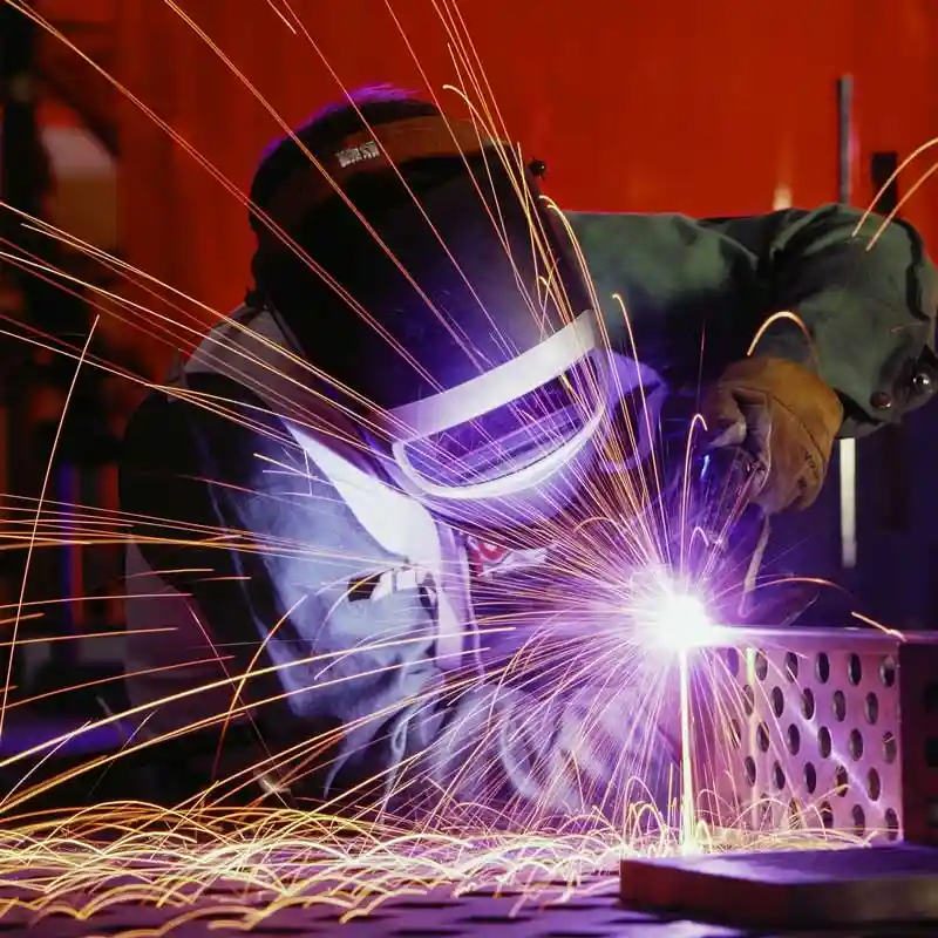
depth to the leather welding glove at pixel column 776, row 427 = 1.581m
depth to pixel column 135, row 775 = 1.963m
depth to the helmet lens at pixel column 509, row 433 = 1.628m
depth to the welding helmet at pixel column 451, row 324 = 1.621m
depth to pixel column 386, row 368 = 1.653m
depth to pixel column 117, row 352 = 1.913m
